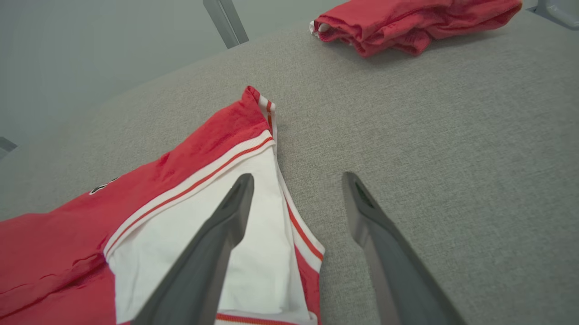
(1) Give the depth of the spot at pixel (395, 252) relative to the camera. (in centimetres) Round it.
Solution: Approx. 7 cm
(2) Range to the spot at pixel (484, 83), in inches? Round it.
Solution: Approx. 7 in
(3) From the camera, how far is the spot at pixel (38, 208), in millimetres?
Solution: Approx. 271 mm
